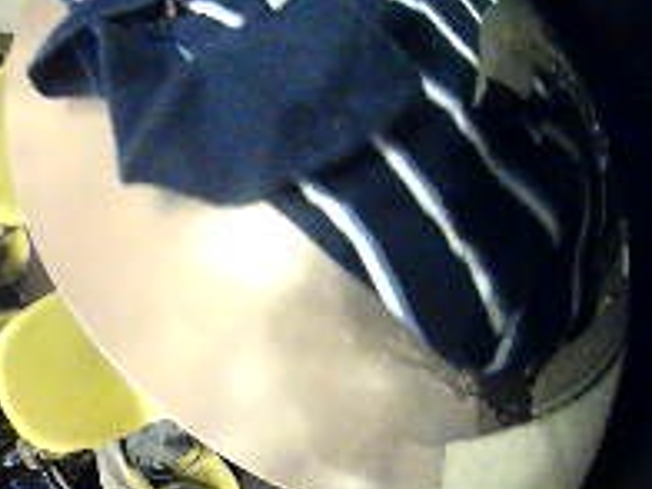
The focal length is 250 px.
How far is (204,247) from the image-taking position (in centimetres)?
10.6

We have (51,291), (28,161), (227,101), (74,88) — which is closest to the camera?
(227,101)

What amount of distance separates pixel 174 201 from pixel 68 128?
0.130m

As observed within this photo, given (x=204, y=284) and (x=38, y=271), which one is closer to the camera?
(x=204, y=284)

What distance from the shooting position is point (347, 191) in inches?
3.51

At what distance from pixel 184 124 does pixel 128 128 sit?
2.9cm

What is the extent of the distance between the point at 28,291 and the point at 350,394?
298.1 cm

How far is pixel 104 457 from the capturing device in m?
0.569

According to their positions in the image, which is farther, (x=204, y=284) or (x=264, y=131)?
(x=204, y=284)

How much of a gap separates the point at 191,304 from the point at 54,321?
25.87 inches

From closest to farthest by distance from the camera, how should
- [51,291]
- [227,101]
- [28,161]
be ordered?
[227,101] → [28,161] → [51,291]

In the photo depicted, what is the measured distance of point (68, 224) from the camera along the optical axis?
11.8 centimetres

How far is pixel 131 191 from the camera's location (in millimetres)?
108

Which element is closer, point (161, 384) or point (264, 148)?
point (264, 148)

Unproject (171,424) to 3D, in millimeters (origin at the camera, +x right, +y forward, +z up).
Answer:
(-577, 762, -796)

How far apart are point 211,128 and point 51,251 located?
0.207 m

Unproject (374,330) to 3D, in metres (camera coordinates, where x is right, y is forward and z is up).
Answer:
(0.020, 0.100, -0.032)

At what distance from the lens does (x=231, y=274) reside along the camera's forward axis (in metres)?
0.106

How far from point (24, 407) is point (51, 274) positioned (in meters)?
0.558

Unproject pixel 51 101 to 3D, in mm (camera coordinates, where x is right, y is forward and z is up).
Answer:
(-205, 109, 143)

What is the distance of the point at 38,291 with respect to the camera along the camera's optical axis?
1133mm

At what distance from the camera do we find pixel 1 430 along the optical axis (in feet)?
1.775

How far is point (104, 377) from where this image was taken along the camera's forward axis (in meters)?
0.430
